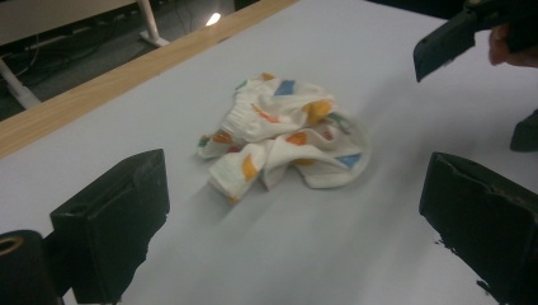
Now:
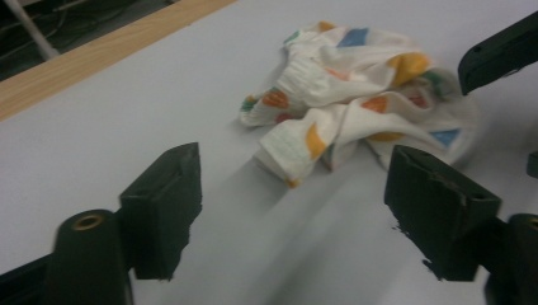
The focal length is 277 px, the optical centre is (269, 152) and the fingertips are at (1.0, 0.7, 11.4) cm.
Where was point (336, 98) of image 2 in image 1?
[266, 135]
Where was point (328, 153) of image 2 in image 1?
[261, 176]
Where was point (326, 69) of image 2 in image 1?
[260, 113]
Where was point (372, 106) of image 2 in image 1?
[295, 139]
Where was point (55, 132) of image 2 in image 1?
[42, 169]
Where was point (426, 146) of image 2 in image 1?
[335, 168]
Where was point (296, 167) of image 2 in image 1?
[234, 187]
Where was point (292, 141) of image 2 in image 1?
[231, 168]
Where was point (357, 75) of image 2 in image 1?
[284, 117]
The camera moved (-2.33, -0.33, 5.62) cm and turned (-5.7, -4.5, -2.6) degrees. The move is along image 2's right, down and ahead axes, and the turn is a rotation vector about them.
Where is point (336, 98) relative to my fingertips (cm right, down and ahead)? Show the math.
Match in image 1: (266, 135)
Lens distortion: small
With the camera's turn undone = (266, 135) rotated by (5.7, 4.5, 2.6) degrees = (289, 107)
Parallax in x = 289 - 336 = -47 px
Pixels from centre = 289 - 269 = 20 px
Depth = (focal length * move right - pixels from centre * move ahead) / parallax = (277 * (-2.33) - 20 * 5.62) / (-47) = (-645.41 - 112.4) / (-47) = -757.81 / (-47) = 16.1 cm
Right of the camera = (x - centre x) * depth / focal length = (336 - 269) * 16.1 / 277 = 3.9 cm
Down from the camera = (y - centre y) * depth / focal length = (98 - 152) * 16.1 / 277 = -3.1 cm
Offset = (right, down, depth) - fingertips = (3.9, -3.1, 16.1) - (1.0, 0.7, 11.4) = (2.9, -3.8, 4.7) cm
Between the fingers? no
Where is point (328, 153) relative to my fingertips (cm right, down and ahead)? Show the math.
Match in image 1: (261, 176)
Lens distortion: small
With the camera's turn undone = (261, 176) rotated by (5.7, 4.5, 2.6) degrees = (282, 148)
Parallax in x = 282 - 328 = -46 px
Pixels from centre = 282 - 269 = 13 px
Depth = (focal length * move right - pixels from centre * move ahead) / parallax = (277 * (-2.33) - 13 * 5.62) / (-46) = (-645.41 - 73.06) / (-46) = -718.47 / (-46) = 15.6 cm
Right of the camera = (x - centre x) * depth / focal length = (328 - 269) * 15.6 / 277 = 3.3 cm
Down from the camera = (y - centre y) * depth / focal length = (153 - 152) * 15.6 / 277 = 0.1 cm
Offset = (right, down, depth) - fingertips = (3.3, 0.1, 15.6) - (1.0, 0.7, 11.4) = (2.3, -0.6, 4.2) cm
Between the fingers? no
